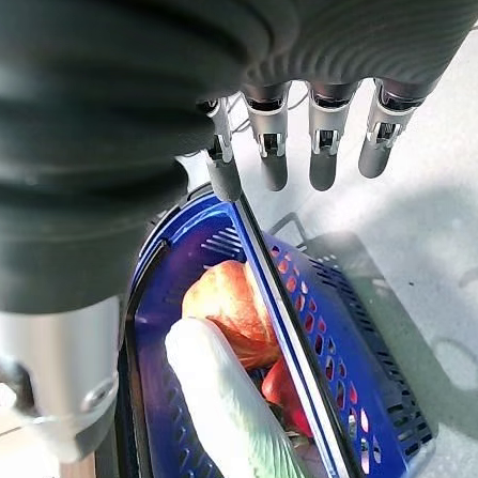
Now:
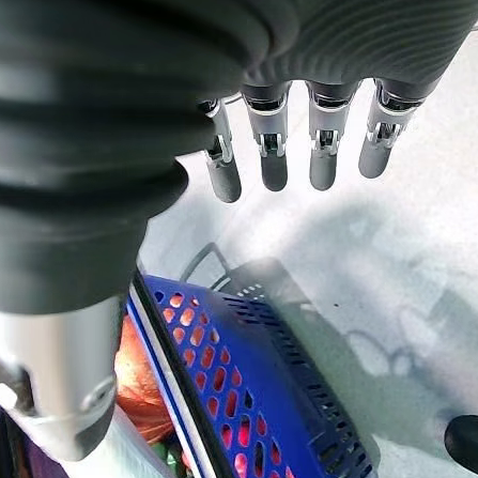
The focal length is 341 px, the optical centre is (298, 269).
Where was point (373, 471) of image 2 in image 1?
[432, 440]
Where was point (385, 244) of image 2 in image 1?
[475, 229]
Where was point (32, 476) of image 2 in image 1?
[142, 383]
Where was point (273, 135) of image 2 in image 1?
on the gripper
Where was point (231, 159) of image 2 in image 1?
on the gripper
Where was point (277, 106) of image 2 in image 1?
on the gripper
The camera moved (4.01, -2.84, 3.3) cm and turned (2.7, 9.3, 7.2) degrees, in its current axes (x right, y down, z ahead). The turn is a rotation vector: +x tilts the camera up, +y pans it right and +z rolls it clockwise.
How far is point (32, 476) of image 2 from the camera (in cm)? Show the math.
Match in image 1: (142, 383)
Lens distortion: small
Without the rotation = (142, 383) rotated by (-2.7, -9.3, -7.2) degrees = (84, 437)
Shift in x = 84 − 32 = 52 px
Pixels from centre = 84 − 298 = -214 px
Depth = (focal length × move right − pixels from centre × move ahead) / shift = (341 × 4.01 − (-214) × 3.3) / 52 = (1367.41 − (-706.2)) / 52 = 2073.61 / 52 = 39.9 cm
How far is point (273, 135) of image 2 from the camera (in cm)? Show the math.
Match in image 1: it moves with the camera, so can't triangulate
Estimated depth ≈ 14.5 cm
